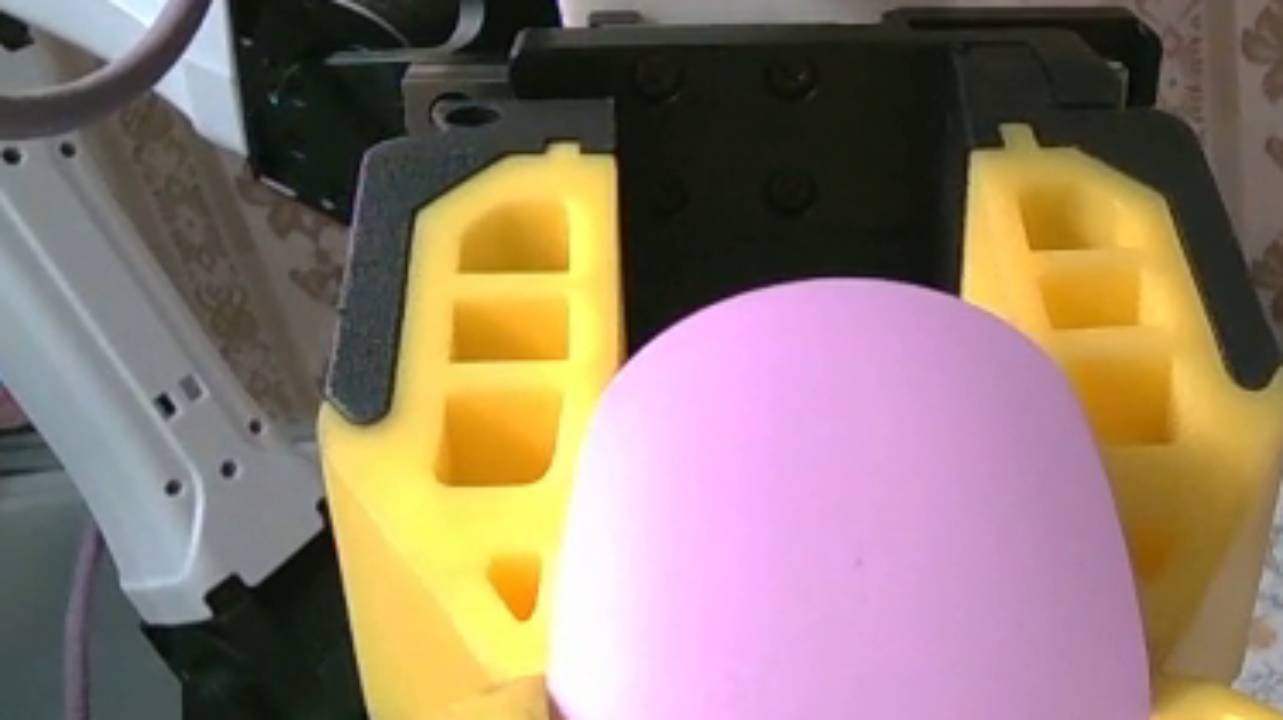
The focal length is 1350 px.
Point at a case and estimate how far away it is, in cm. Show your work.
Position in the image: (852, 629)
Opposite edges: (547, 675), (1147, 675)
Apparent size = 1147 - 547 = 600 px
True size ~ 3.9 cm
Distance = focal length * true size / apparent size = 1350 * 3.9 / 600 = 8.8 cm
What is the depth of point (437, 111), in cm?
15.4
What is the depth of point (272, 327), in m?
0.797
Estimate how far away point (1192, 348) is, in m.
0.124
